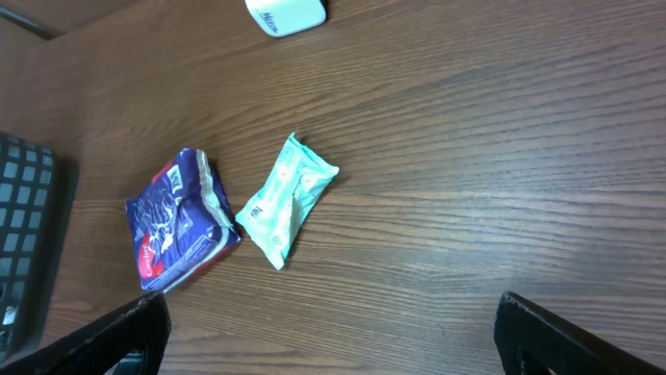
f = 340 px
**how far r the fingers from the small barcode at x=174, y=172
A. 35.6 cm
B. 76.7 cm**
A.

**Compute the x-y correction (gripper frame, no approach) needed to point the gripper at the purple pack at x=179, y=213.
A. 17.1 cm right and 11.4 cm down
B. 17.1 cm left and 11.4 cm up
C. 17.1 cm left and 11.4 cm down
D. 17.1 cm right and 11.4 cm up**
C.

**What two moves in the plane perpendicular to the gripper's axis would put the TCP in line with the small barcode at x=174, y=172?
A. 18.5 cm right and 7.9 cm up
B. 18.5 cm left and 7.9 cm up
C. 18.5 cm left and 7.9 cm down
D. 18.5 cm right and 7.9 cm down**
C.

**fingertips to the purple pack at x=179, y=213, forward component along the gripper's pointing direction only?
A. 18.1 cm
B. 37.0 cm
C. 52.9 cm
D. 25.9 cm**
D.

